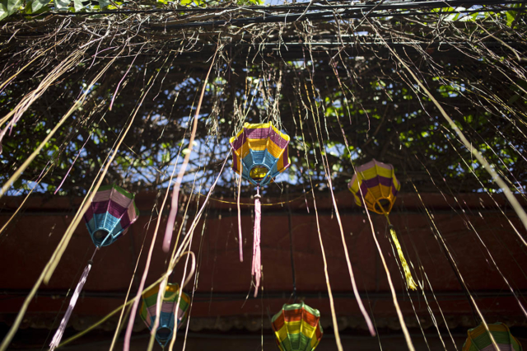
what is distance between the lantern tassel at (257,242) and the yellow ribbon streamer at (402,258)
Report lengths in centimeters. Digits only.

74

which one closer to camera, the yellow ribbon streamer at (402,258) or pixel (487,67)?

yellow ribbon streamer at (402,258)

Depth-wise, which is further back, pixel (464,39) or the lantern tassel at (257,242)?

pixel (464,39)

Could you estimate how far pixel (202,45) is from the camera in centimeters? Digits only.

284

